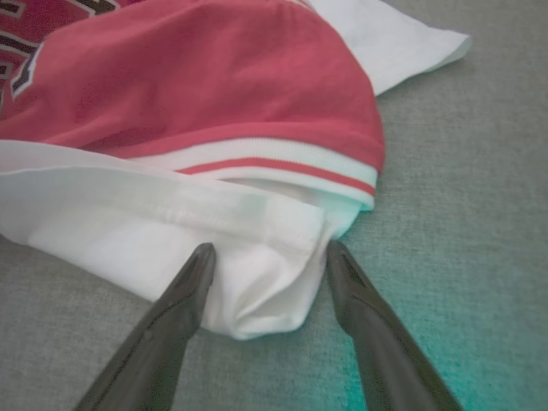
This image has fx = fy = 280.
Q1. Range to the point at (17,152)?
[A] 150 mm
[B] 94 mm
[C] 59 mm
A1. [B] 94 mm

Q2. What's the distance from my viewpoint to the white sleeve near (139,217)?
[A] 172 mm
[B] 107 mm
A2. [B] 107 mm

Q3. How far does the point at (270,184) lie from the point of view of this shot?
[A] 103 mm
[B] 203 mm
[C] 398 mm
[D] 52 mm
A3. [A] 103 mm

